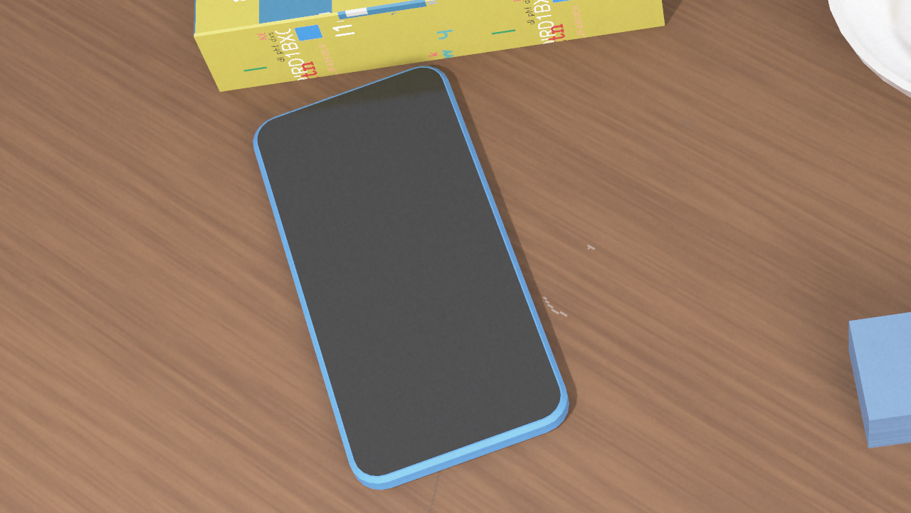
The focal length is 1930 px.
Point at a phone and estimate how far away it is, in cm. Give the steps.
Location: (407, 279)
Endpoints: (304, 312), (509, 239)
Size in pixels = sqrt((509 - 304)**2 + (312 - 239)**2) = 218 px
Actual size ~ 7.5 cm
Depth = focal length * actual size / size in pixels = 1930 * 7.5 / 218 = 66.4 cm
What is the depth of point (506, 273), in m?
0.658
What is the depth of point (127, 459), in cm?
65.6
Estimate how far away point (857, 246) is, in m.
0.650
